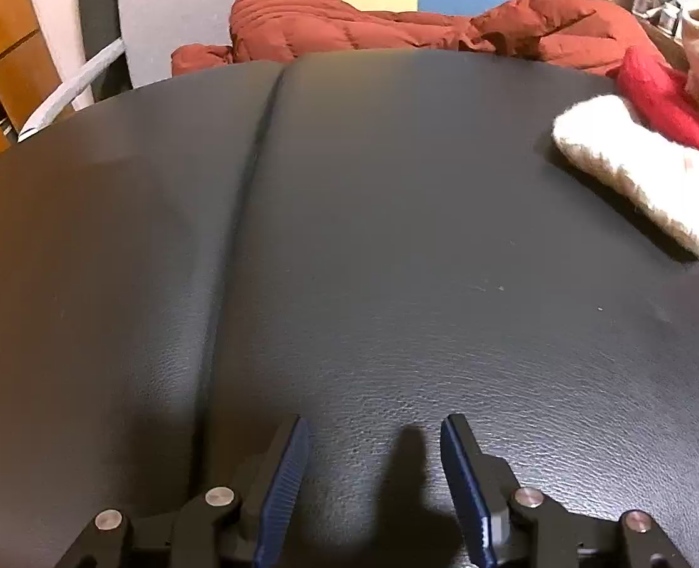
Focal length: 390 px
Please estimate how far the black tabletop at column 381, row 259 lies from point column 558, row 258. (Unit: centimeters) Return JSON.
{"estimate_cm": 10.4}
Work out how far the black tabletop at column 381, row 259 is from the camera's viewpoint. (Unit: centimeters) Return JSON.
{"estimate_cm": 20.9}
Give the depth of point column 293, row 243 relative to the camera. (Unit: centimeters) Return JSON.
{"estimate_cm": 22.0}
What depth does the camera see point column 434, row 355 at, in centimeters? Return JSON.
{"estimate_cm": 17.3}
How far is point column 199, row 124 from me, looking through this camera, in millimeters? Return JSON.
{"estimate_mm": 323}
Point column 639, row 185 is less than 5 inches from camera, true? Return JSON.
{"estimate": false}
